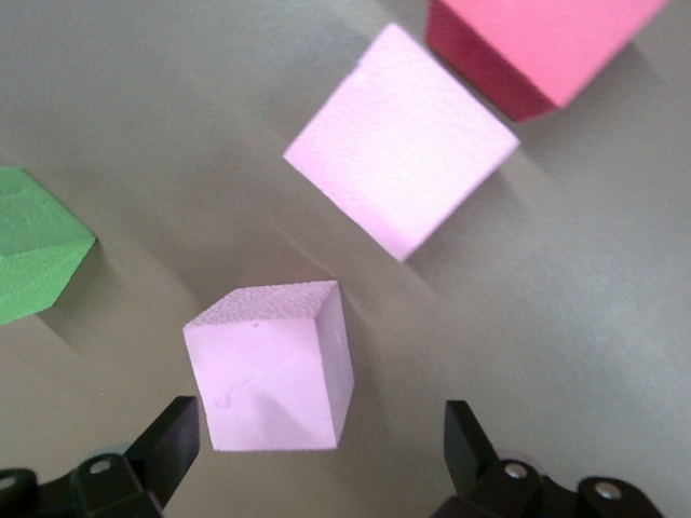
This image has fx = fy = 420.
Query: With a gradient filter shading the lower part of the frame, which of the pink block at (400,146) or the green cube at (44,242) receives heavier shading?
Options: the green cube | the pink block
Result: the green cube
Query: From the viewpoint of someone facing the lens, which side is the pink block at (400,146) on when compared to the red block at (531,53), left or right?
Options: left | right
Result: right
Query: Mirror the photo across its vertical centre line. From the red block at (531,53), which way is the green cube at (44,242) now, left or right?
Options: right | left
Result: right
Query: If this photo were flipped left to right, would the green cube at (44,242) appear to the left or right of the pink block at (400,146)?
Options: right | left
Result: right
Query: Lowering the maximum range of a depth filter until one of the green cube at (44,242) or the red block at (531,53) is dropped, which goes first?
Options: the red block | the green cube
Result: the green cube
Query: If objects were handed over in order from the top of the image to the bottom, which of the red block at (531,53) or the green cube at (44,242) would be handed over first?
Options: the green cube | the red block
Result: the red block
